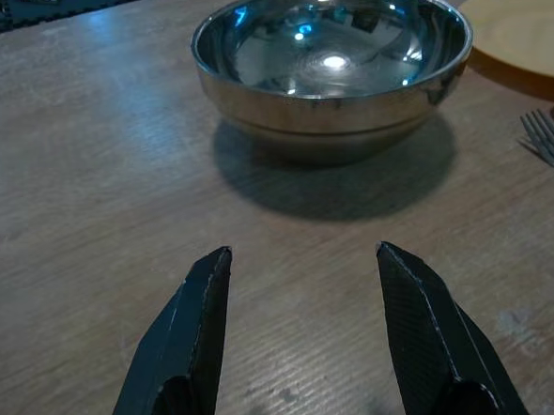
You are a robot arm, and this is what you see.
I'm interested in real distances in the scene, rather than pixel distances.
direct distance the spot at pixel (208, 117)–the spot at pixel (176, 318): 0.239 metres
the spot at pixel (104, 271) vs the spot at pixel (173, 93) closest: the spot at pixel (104, 271)
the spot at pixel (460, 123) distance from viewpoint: 0.259 metres
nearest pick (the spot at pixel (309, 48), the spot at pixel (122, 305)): the spot at pixel (122, 305)
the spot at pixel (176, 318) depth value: 0.074 metres
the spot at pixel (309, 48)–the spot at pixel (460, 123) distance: 0.120 metres
